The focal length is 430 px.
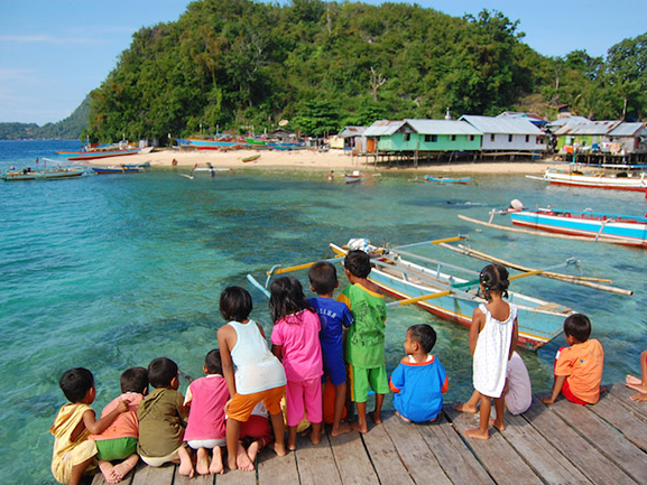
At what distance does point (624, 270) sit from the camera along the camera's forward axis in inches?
560

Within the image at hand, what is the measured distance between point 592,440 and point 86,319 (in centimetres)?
1078

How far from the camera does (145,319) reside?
10666 mm

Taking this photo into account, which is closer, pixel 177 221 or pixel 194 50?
pixel 177 221

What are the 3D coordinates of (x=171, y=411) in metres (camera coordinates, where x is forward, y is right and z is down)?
(3.98, -1.41, 1.57)

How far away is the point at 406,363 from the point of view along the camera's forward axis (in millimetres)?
4333

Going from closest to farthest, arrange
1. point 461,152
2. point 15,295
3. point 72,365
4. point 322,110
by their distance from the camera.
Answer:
point 72,365
point 15,295
point 461,152
point 322,110

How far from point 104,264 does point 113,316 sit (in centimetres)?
527

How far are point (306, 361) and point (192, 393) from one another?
1.16 metres

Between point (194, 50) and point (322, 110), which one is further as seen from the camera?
point (194, 50)

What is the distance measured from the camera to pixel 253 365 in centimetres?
361

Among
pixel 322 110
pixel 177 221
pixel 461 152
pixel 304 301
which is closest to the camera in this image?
pixel 304 301

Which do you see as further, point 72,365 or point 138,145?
point 138,145

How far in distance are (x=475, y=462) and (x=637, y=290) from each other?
1158cm

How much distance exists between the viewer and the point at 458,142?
4720 cm

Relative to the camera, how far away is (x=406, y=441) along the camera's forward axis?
4.09 m

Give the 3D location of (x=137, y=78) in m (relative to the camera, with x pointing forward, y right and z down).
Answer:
(78.04, -33.67, -29.65)

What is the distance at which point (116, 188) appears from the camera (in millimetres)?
36313

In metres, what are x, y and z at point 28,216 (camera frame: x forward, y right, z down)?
(25.00, -17.00, -1.49)

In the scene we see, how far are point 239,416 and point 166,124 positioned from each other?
7420 cm

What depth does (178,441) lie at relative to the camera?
3.87 meters

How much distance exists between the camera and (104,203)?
2935cm

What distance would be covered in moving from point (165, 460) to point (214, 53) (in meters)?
76.8
